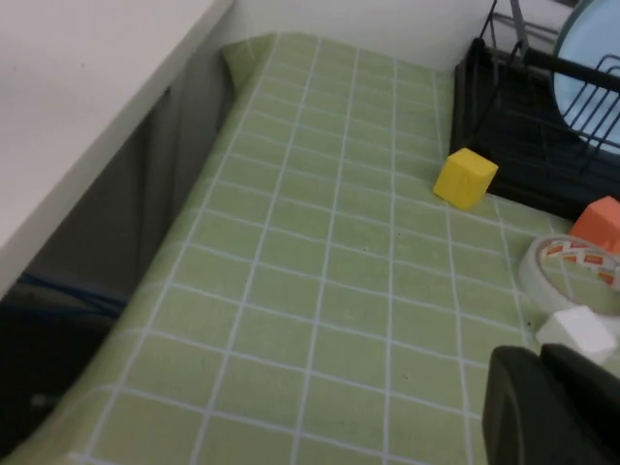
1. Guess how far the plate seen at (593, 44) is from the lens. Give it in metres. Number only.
0.644
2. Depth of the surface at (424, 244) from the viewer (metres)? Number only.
0.472
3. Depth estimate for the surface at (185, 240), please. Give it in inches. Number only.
16.1
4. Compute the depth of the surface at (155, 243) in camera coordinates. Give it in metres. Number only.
1.030
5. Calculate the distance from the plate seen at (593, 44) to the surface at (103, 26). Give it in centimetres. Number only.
51.3
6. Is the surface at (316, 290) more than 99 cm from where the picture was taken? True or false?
False.
